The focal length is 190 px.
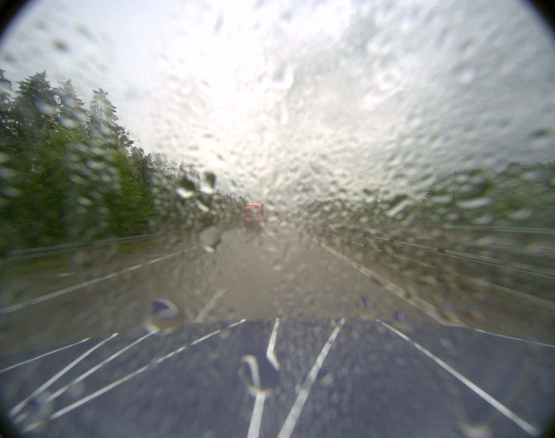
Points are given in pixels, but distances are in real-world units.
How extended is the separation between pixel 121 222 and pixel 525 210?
99.2ft

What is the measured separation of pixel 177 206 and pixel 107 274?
15220 mm

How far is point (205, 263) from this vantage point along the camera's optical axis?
7.45m

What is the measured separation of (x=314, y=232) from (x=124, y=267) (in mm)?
16853

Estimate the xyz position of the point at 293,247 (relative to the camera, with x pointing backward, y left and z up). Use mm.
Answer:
(-10432, -767, -1430)

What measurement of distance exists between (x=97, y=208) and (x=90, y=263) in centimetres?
601

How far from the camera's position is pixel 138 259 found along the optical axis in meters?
8.79

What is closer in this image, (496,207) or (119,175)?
(119,175)

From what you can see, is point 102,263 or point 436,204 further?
point 436,204

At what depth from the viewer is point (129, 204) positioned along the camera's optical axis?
12536mm

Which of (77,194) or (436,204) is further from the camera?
(436,204)

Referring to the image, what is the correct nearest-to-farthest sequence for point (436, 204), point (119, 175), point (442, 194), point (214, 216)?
point (119, 175), point (442, 194), point (436, 204), point (214, 216)

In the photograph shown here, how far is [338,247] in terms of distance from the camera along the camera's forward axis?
414 inches

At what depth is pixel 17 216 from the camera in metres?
7.77

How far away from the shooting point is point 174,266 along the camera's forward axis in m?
7.10

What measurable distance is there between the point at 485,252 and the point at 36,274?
61.2 ft

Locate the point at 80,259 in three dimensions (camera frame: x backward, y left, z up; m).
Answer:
(-9.77, 9.92, -1.93)

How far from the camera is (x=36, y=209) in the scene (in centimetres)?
842

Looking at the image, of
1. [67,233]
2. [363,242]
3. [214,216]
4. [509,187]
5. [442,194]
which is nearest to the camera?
[363,242]

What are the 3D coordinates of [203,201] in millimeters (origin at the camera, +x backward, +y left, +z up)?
(-27826, 10758, 2786)

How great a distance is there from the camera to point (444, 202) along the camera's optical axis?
22.3 m

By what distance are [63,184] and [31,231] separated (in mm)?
2503

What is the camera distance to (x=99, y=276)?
610cm
